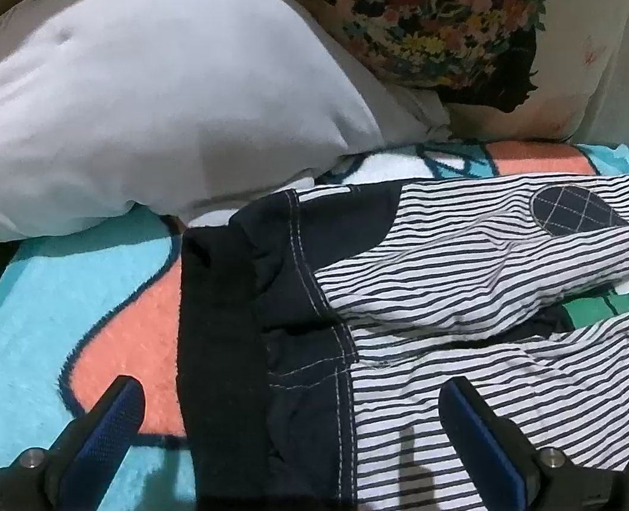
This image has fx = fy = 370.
how far is it point (16, 295) to point (402, 300)
In centimetres, please. Format: JSON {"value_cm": 27.7}
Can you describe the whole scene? Black-and-white striped pants with a dark waistband are laid out on a soft blanket patterned in turquoise, orange and other colours. A plain pale pillow and another pillow with a floral print rest behind them. Two dark gripper fingers with blue pads reach in from the bottom of the view.
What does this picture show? A pair of striped pants with a dark waistband lies on a colourful blanket beside pillows, with two gripper fingers at the bottom of the view.
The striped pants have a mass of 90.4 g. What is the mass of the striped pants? 90.4 g
